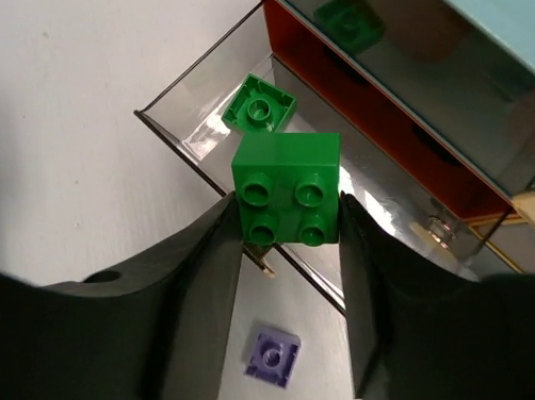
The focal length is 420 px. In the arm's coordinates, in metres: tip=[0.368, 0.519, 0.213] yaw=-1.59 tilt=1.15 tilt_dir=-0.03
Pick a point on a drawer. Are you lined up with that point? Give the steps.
Drawer: pixel (184, 115)
Going straight down, the gripper lands at: (291, 202)
Gap right in the picture ≈ -0.060 m
Gap up in the picture ≈ 0.058 m
Picture right, in the arm's axes = (cos(yaw), sin(yaw)) = (cos(-1.59), sin(-1.59)) = (-0.019, -1.000)
Picture up, in the arm's axes = (-sin(yaw), cos(yaw)) = (1.000, -0.019)
Move = gap right · picture right + gap up · picture up = -0.060 · (-0.019, -1.000) + 0.058 · (1.000, -0.019) = (0.059, 0.059) m
Target = tip + move = (0.368, 0.519) + (0.059, 0.059) = (0.427, 0.578) m
Distance to move = √(0.059² + 0.059²) = 0.083 m
Lined up (within 0.02 m)? 0.083 ≥ 0.02, so no
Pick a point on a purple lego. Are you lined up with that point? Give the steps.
Purple lego: pixel (277, 347)
Going straight down, the gripper lands at: (291, 202)
Gap right in the picture ≈ -0.009 m
Gap up in the picture ≈ -0.077 m
Picture right, in the arm's axes = (cos(yaw), sin(yaw)) = (cos(-1.59), sin(-1.59)) = (-0.019, -1.000)
Picture up, in the arm's axes = (-sin(yaw), cos(yaw)) = (1.000, -0.019)
Move = gap right · picture right + gap up · picture up = -0.009 · (-0.019, -1.000) + (-0.077) · (1.000, -0.019) = (-0.077, 0.010) m
Target = tip + move = (0.368, 0.519) + (-0.077, 0.010) = (0.291, 0.529) m
Distance to move = √((-0.077)² + 0.010²) = 0.078 m
Lined up (within 0.02 m)? 0.078 ≥ 0.02, so no
